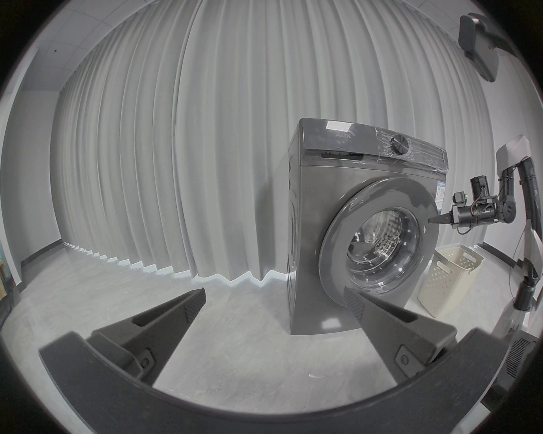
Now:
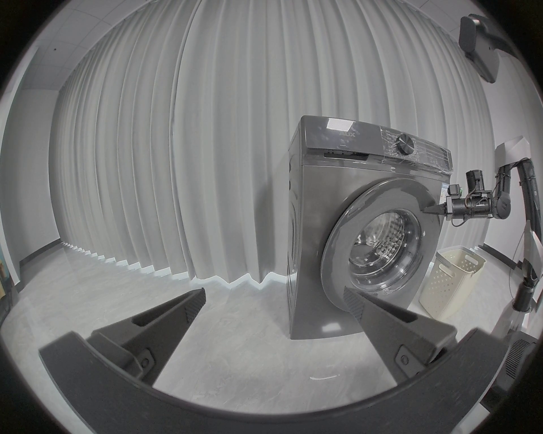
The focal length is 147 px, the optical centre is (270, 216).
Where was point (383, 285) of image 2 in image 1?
[381, 282]
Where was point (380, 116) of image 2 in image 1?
[378, 117]
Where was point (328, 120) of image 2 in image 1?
[326, 122]
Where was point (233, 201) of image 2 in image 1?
[235, 200]
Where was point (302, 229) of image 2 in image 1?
[300, 226]
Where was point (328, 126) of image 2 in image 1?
[328, 127]
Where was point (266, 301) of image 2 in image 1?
[267, 298]
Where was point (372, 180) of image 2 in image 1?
[368, 179]
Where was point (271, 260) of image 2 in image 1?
[271, 258]
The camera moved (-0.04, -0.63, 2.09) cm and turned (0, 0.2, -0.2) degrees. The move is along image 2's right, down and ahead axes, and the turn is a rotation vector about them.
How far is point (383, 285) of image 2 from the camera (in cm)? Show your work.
Match in image 1: (381, 282)
Lens distortion: too large to triangulate
Estimated depth ≈ 43.5 cm
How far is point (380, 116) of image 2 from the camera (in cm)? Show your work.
Match in image 1: (378, 117)
Lens distortion: too large to triangulate
Estimated depth ≈ 62.8 cm
